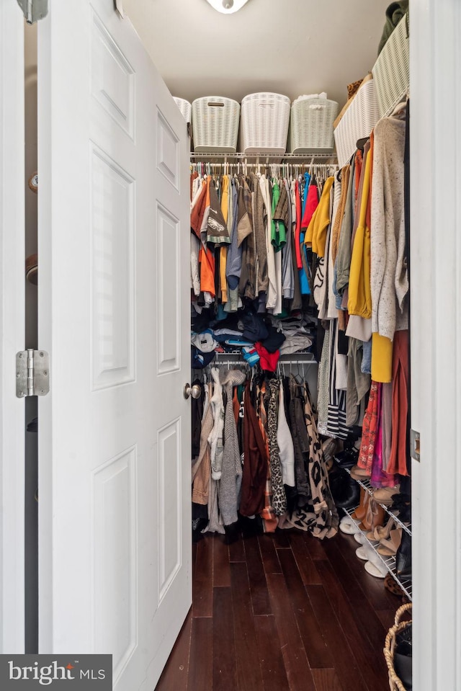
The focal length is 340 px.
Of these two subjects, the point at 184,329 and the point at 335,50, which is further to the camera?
the point at 335,50

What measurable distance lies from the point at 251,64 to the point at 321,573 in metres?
2.62

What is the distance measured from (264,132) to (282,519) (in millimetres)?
2258

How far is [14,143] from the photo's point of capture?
646mm

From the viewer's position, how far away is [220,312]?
6.36ft

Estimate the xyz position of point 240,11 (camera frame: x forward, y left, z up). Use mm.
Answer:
(1502, -43, 1481)

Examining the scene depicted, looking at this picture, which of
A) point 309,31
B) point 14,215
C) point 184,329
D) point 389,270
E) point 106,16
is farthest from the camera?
point 309,31

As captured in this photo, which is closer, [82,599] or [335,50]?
[82,599]

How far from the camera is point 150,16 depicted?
60.1 inches

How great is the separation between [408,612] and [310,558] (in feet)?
1.68

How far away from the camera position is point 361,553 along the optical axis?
1.73 metres

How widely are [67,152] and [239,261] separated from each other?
118 cm

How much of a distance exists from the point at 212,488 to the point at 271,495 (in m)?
0.34

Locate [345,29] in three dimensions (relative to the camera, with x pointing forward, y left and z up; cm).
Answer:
(160, -54, 149)

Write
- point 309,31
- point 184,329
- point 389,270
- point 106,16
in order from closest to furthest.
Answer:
1. point 106,16
2. point 389,270
3. point 184,329
4. point 309,31

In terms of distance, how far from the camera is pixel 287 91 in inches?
80.0

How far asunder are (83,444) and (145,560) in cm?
50

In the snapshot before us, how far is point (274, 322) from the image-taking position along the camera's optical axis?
2.09 meters

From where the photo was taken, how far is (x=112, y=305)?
2.77 ft

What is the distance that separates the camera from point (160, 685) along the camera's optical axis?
1091mm

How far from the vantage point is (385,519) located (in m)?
1.72

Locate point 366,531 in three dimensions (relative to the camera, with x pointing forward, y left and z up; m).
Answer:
(1.79, -0.72, -0.98)
